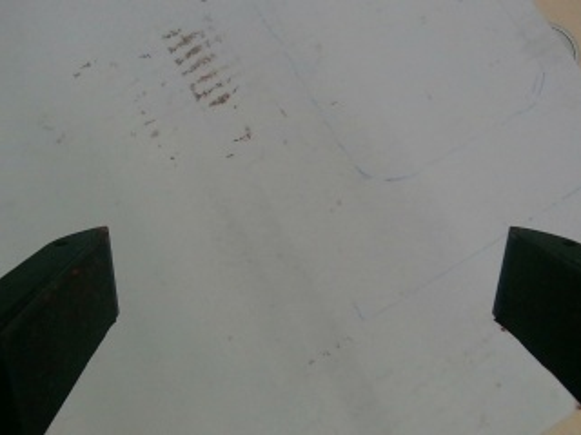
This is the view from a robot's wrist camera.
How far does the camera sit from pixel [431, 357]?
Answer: 27.5 cm.
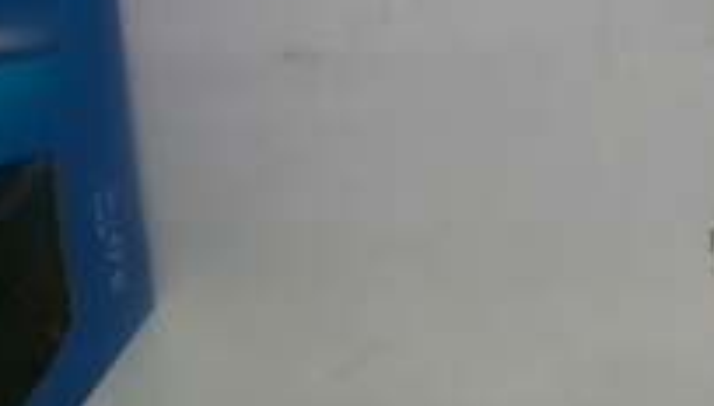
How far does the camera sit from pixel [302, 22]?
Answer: 22.7 cm.
